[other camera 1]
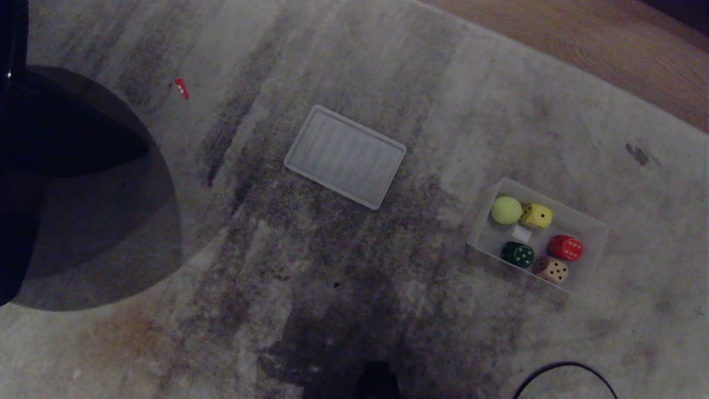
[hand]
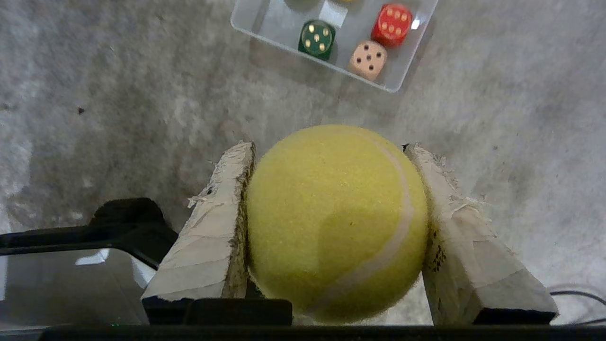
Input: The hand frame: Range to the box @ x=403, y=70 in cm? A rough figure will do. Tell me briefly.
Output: The depth at the box @ x=403, y=70 is 46 centimeters.
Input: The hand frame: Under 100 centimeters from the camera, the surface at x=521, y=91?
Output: yes
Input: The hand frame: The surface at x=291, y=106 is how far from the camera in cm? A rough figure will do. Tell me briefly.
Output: The depth of the surface at x=291, y=106 is 53 centimeters.
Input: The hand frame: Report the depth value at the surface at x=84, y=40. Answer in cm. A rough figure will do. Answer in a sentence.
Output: The estimated depth of the surface at x=84, y=40 from the camera is 52 centimeters.
